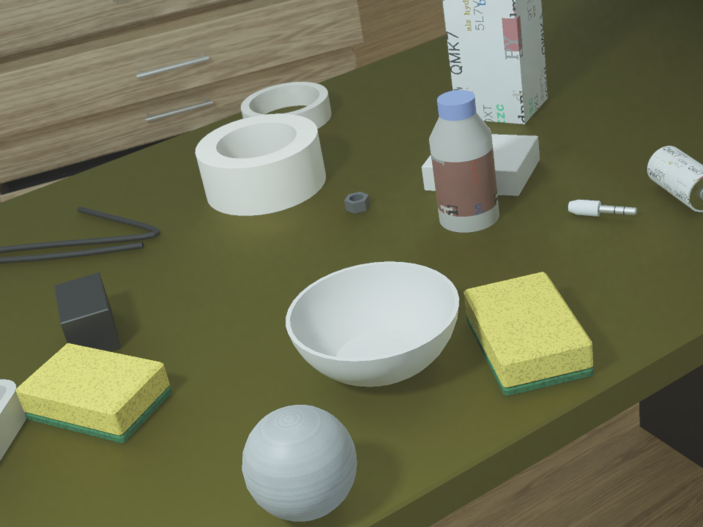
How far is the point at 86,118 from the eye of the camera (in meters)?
2.421

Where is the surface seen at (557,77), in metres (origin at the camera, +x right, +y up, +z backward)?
(0.217, 0.196, -1.131)

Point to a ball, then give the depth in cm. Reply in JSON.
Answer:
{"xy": [299, 462], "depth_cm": 59.1}

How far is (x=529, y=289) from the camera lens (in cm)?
75.0

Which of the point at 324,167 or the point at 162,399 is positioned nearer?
the point at 162,399

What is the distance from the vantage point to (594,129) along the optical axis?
39.91 inches

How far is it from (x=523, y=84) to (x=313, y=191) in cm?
23.0

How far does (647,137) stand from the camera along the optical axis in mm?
982

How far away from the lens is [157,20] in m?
2.536

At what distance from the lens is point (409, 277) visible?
77.3 cm

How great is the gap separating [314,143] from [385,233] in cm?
12.7

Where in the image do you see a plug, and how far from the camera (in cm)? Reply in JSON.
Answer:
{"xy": [597, 208], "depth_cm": 86.9}

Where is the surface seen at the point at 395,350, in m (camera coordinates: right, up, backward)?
(0.031, -0.061, -0.754)

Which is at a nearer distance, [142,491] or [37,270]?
[142,491]

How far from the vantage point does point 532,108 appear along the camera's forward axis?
1058 millimetres

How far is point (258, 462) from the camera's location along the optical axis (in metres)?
0.599

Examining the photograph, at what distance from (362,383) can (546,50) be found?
2.069ft

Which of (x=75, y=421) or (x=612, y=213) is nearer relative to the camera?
(x=75, y=421)

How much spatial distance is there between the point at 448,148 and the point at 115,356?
0.997 ft
